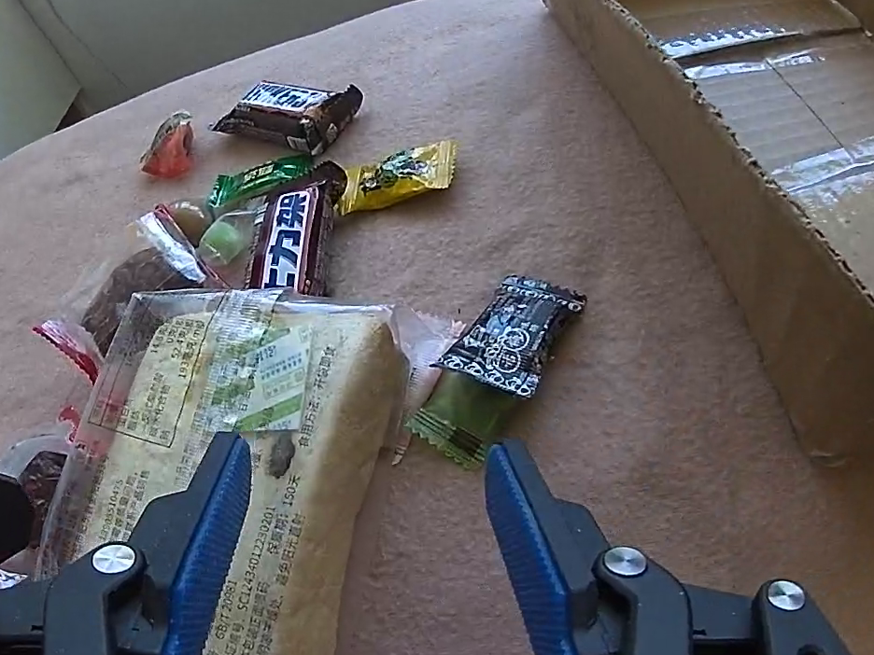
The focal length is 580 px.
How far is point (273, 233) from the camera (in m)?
0.204
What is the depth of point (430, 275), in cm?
19.1
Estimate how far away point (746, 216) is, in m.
0.111
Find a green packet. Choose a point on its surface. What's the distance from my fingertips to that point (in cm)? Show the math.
Where the fingertips would meet: at (367, 462), depth: about 12.9 cm
Green packet: at (257, 179), depth: about 24.3 cm
Forward = object depth - fingertip depth = 24.3 - 12.9 = 11.4 cm
Right of the fingertips: about -4.7 cm
Down from the fingertips: about -9.1 cm
Distance = sqrt(forward^2 + right^2 + down^2) = sqrt(11.4^2 + (-4.7)^2 + (-9.1)^2) = 15.3 cm
